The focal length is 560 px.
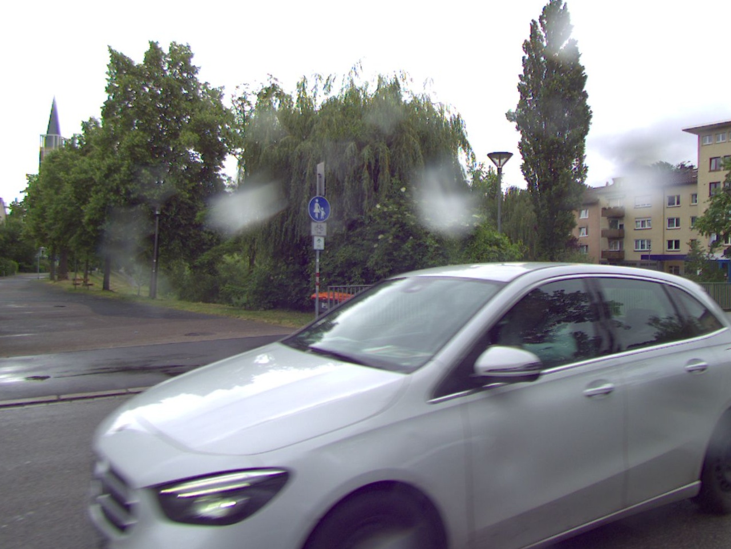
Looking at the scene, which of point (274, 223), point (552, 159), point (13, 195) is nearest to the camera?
point (274, 223)

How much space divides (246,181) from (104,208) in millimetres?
12599

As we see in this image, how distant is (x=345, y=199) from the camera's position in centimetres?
1639

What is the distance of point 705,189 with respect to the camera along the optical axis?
65810 millimetres

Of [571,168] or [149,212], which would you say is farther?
[571,168]

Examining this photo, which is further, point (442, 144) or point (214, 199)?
point (214, 199)

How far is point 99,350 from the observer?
976 cm

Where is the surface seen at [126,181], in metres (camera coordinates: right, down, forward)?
(-11.76, -4.37, 27.18)

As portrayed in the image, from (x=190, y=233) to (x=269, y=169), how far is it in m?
12.4

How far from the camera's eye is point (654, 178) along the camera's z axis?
7518 centimetres

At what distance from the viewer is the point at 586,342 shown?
10.7ft

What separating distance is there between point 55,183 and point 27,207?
666 inches

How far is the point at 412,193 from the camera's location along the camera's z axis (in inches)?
630

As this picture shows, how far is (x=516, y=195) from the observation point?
7004cm

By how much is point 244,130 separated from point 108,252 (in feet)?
87.7

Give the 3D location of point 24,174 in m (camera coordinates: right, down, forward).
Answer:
(-35.92, -10.08, 57.87)

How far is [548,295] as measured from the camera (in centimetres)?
312

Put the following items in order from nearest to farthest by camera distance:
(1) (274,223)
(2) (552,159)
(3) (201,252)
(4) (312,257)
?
(4) (312,257)
(1) (274,223)
(3) (201,252)
(2) (552,159)

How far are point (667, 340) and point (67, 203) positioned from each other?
3747 cm

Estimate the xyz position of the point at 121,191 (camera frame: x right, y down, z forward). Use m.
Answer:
(-12.19, -3.98, 27.57)

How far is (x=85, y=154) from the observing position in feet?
115

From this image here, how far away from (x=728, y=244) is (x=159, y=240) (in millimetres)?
49664

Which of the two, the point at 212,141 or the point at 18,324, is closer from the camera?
the point at 18,324
